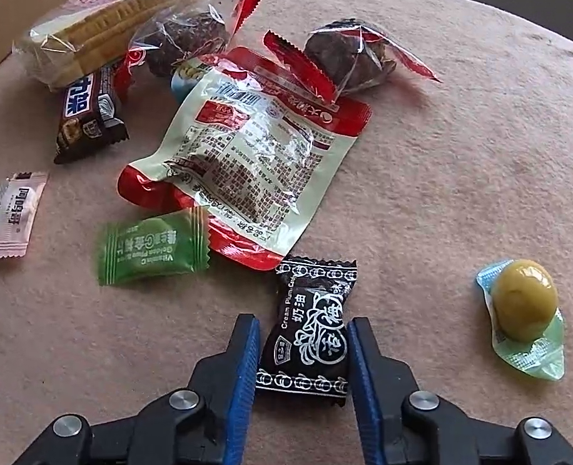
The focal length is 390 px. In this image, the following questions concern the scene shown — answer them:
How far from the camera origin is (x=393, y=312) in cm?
13.0

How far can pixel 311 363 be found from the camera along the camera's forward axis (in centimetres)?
11.2

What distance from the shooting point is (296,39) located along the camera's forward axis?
20.8 centimetres

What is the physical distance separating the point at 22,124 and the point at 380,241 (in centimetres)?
20.7

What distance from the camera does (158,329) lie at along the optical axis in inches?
5.07

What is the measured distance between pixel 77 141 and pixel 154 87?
0.176ft

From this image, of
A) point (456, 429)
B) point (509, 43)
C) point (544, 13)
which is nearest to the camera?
point (456, 429)

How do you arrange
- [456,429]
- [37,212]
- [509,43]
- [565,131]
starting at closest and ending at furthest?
[456,429]
[37,212]
[565,131]
[509,43]

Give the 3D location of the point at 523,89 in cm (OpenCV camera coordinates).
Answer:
(14.3, -8.7, 19.0)

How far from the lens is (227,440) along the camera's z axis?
7.0 cm

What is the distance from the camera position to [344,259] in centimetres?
14.0

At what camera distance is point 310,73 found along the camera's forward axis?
6.20 inches

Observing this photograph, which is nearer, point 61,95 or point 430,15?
point 61,95

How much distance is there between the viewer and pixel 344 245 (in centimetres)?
14.3

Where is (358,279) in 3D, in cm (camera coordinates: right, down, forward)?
(2.6, 1.7, 13.6)

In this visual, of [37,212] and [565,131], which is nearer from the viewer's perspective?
[37,212]

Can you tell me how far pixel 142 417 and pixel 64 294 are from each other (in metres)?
0.088

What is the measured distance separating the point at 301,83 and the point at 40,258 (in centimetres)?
14.6

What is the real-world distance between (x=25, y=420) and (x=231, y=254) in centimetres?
10.6

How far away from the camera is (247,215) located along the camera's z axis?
14.7 cm

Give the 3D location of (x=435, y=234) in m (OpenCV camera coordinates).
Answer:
(0.059, 0.001, 0.146)

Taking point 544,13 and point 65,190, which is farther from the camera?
point 544,13

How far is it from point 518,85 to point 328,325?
0.189 metres
